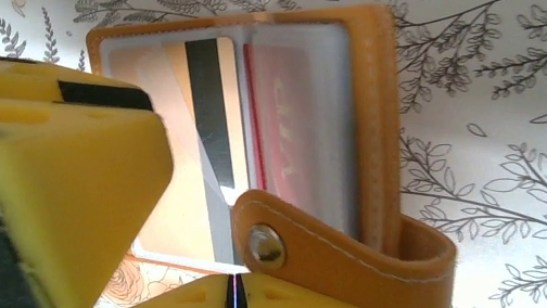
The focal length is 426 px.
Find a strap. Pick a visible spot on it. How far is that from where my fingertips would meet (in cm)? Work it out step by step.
Where the fingertips would meet: at (235, 292), depth ≈ 9.3 cm
Strap: at (335, 251), depth ≈ 7.3 cm
Ahead = object depth - fingertip depth = 7.3 - 9.3 = -2.0 cm
Right of the fingertips ≈ 1.7 cm
Down from the fingertips ≈ -1.5 cm
Straight-line distance = √(ahead² + right² + down²) = √((-2.0)² + 1.7² + (-1.5)²) = 3.0 cm
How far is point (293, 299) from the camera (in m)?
0.076
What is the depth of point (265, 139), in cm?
13.4
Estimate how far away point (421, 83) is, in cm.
12.6
